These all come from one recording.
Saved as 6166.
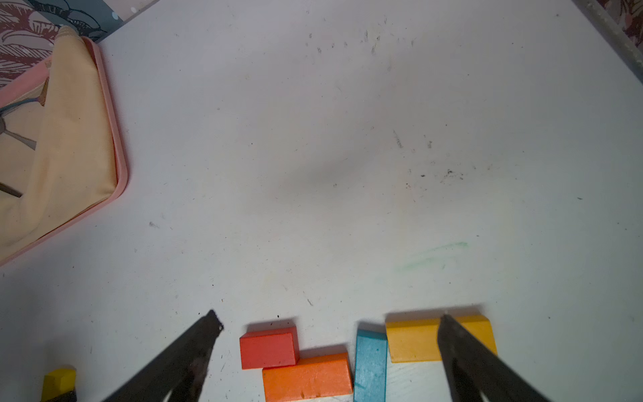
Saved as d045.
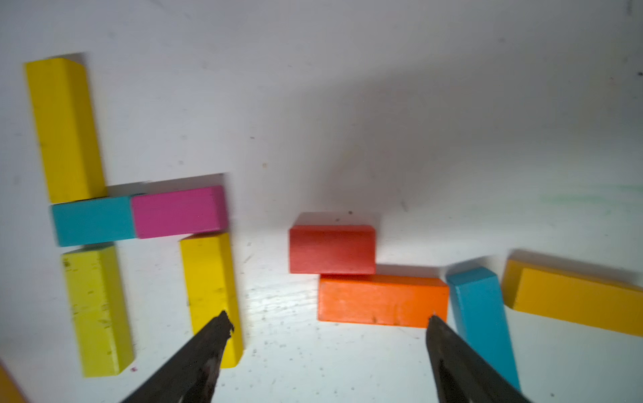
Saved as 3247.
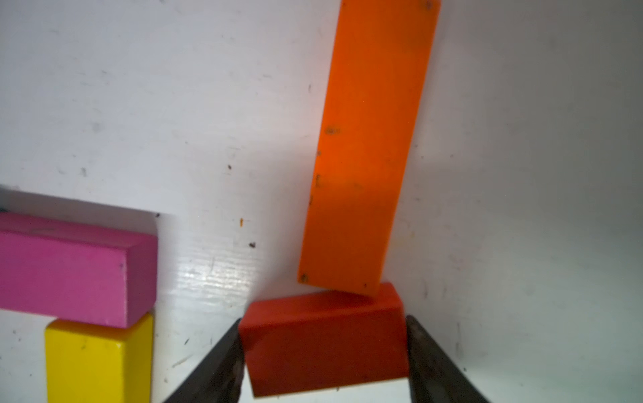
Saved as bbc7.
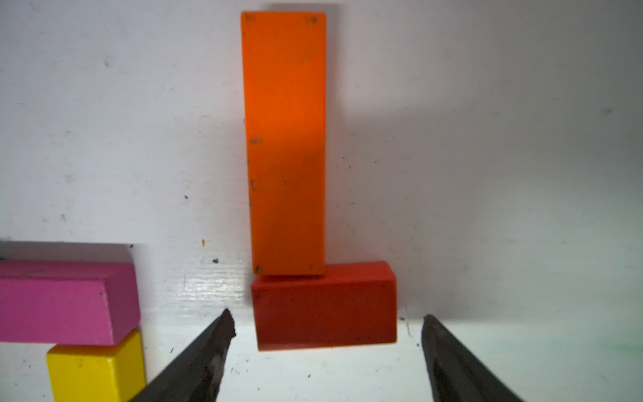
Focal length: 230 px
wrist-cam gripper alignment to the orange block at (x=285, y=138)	left 0.5 in / up 2.7 in
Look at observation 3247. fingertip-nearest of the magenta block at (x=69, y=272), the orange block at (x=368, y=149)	the orange block
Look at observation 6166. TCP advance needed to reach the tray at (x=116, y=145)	9.7 in
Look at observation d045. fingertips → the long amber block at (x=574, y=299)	7.0 in
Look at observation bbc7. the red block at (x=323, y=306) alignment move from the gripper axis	right 0.0 in / up 0.4 in
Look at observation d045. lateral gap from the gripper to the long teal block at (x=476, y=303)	right 4.2 in
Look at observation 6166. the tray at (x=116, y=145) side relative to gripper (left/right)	left
